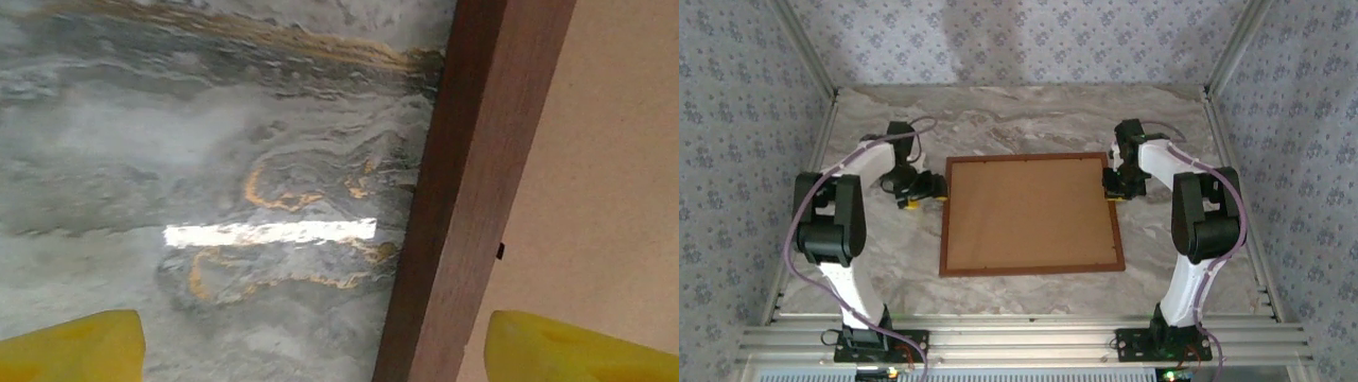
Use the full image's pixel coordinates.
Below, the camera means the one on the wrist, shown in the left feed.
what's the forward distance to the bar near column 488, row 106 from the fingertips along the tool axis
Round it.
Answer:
roughly 0.02 m
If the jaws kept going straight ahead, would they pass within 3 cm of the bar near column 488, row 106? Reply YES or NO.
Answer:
NO
